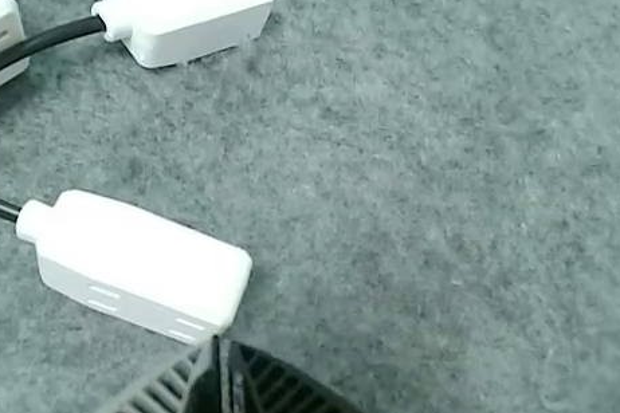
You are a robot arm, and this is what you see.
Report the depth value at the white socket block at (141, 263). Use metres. 0.144 metres
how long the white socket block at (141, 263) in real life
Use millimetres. 58 millimetres
